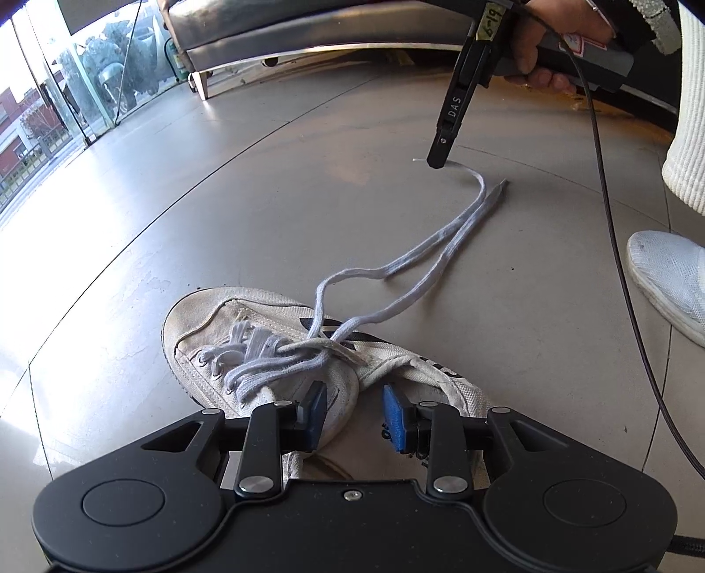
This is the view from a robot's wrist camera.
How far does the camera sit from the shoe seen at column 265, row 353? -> 0.181 m
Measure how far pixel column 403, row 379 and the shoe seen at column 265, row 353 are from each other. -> 0.079 m
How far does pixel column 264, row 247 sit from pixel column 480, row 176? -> 0.233 m
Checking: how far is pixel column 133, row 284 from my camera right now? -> 0.330 m
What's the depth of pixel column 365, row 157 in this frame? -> 0.377 m
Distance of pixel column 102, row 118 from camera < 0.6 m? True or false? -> False
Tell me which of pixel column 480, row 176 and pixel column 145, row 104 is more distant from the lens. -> Pixel column 145, row 104
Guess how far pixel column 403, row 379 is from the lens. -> 0.180 m
